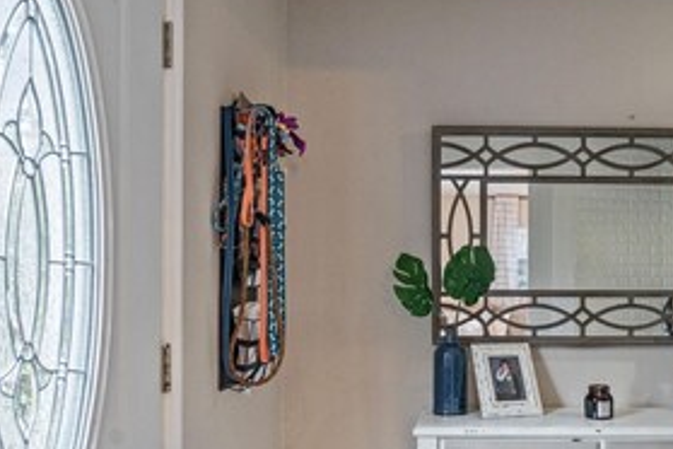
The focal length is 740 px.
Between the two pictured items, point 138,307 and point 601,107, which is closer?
point 138,307

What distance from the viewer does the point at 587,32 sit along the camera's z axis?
9.24ft

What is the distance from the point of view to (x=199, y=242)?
2098 mm

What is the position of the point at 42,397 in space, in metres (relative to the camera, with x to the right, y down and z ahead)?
(-0.49, 0.30, 1.38)

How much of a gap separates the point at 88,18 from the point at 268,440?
1.63 meters

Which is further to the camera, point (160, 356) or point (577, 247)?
point (577, 247)

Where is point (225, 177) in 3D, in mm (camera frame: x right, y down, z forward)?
(-297, -127, 2270)

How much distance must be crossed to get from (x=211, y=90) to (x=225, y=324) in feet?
2.15

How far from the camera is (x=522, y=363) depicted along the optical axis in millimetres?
2626

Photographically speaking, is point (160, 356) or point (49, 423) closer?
point (49, 423)

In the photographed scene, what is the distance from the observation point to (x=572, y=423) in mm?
2375

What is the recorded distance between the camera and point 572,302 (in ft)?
8.85

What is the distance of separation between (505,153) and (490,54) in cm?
40

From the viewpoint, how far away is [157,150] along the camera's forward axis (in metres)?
1.90

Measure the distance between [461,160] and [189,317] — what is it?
1261mm

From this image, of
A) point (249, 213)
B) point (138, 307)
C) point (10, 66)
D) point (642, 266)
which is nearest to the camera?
point (10, 66)

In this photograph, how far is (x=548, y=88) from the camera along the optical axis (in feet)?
9.24

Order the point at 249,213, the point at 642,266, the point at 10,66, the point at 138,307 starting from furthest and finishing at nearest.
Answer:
the point at 642,266
the point at 249,213
the point at 138,307
the point at 10,66

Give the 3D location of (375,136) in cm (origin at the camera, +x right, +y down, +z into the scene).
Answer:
(16, -33, 291)

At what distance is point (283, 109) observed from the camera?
2.96 m

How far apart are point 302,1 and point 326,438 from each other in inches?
65.8

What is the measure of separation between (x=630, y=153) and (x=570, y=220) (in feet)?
1.15

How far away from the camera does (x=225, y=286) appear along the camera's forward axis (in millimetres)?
2219
